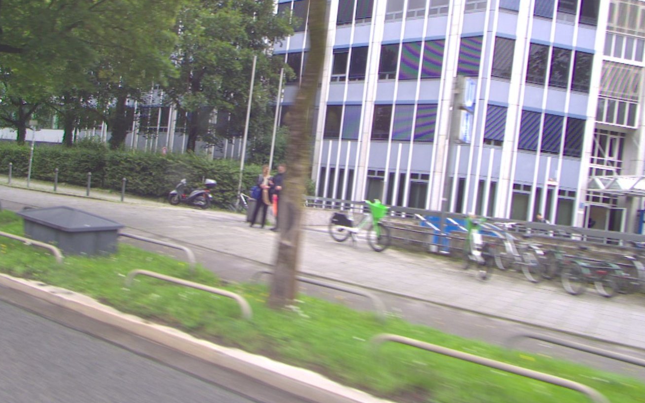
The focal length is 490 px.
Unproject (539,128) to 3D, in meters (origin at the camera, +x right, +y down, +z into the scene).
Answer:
(10.36, -3.39, 24.30)

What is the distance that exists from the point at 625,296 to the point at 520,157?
15.5 meters

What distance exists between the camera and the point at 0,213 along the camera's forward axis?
997 centimetres

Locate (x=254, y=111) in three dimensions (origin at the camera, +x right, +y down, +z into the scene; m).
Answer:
(-3.37, -4.27, 23.86)

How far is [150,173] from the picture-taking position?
79.7 feet

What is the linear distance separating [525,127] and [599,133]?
17.3 ft

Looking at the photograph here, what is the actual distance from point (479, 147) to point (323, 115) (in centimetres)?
891

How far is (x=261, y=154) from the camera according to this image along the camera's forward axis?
27.1 m

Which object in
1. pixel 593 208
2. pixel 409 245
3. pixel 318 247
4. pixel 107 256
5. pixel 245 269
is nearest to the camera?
pixel 107 256

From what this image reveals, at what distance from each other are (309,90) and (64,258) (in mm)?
4090

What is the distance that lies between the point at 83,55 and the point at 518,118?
20.2 meters

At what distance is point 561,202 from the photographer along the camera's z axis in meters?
25.1

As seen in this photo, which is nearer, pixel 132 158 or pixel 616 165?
pixel 132 158

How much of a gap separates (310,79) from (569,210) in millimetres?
23066

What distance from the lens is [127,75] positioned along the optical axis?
1161 cm

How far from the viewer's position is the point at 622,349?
620 cm

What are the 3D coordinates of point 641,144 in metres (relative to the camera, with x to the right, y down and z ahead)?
(15.82, -2.75, 25.73)

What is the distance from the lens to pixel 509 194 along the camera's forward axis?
24.1 meters

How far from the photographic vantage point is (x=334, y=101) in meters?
27.7

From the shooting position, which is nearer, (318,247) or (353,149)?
(318,247)

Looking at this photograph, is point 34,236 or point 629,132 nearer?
point 34,236

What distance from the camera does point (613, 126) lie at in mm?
26544

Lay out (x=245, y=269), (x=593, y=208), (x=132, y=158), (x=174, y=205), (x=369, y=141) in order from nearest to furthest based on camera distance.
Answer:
(x=245, y=269), (x=174, y=205), (x=132, y=158), (x=369, y=141), (x=593, y=208)
